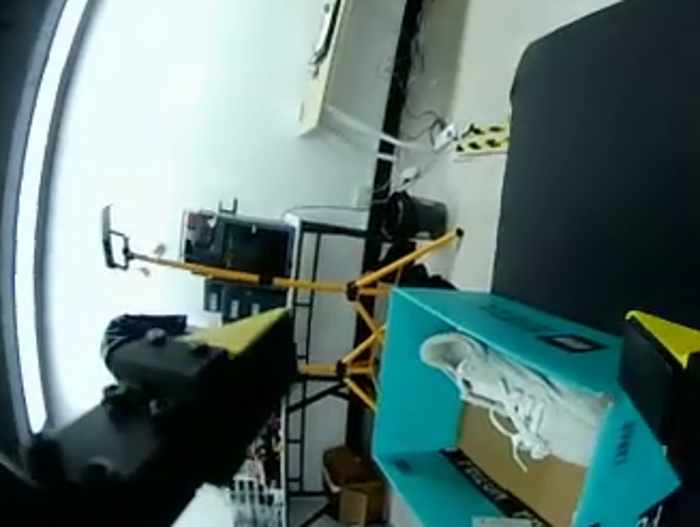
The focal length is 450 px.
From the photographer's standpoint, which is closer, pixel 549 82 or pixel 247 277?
pixel 549 82

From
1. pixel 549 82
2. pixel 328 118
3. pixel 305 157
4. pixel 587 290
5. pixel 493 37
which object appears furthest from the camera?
pixel 305 157

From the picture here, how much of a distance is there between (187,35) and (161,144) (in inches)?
29.83

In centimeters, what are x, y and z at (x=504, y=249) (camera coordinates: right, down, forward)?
(22.5, -1.7, 63.8)

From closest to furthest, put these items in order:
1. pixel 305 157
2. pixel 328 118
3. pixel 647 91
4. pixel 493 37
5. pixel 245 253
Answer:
pixel 647 91 < pixel 493 37 < pixel 245 253 < pixel 328 118 < pixel 305 157

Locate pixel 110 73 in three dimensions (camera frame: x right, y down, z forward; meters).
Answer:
(-1.718, -1.142, 2.592)

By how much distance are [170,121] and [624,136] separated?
114.42 inches

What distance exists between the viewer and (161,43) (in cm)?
264.4

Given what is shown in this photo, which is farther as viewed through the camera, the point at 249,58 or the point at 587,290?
the point at 249,58

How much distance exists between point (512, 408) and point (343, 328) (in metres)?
2.874

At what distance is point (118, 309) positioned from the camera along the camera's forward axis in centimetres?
289.5

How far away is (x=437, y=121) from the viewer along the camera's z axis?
8.549 feet

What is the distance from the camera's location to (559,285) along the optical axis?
1.701 ft

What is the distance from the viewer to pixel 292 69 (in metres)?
2.912

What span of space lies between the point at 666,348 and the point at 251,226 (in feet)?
8.607

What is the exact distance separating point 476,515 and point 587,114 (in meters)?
0.543

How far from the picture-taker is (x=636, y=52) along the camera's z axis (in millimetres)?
392

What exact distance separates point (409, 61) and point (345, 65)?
49.9cm

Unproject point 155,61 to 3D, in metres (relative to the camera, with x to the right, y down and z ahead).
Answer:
(-1.398, -1.256, 2.659)

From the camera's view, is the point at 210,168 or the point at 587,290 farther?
the point at 210,168

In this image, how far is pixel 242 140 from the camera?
2918 mm

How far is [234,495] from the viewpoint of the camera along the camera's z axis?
122.24 inches

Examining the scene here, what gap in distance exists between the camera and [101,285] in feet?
9.314
